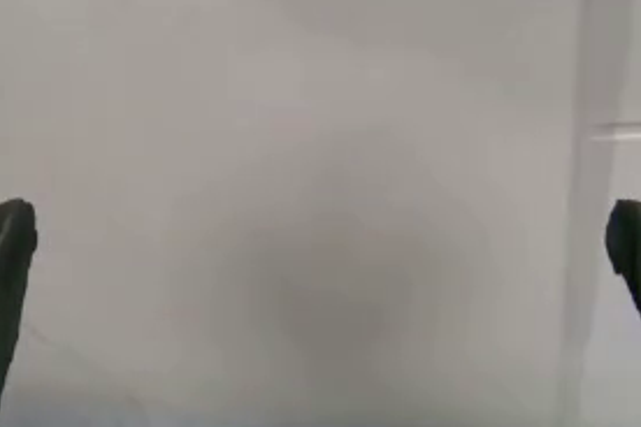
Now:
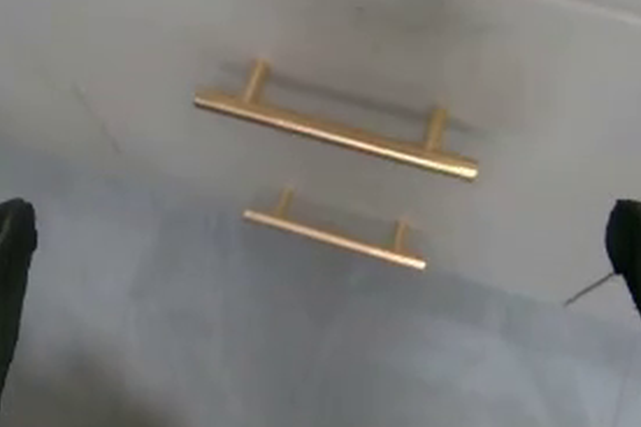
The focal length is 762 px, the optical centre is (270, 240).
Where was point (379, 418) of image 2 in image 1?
out of view
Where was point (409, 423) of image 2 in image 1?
out of view
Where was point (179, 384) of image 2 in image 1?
out of view
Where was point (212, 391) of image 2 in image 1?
out of view
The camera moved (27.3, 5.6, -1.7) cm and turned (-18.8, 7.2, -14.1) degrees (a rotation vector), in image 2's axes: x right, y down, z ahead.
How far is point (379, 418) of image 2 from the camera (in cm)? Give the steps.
Same point in image 1: out of view, so can't triangulate
Depth by eye: about 75.9 cm
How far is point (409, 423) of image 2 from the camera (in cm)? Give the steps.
Same point in image 1: out of view, so can't triangulate
Depth by eye: about 75.5 cm
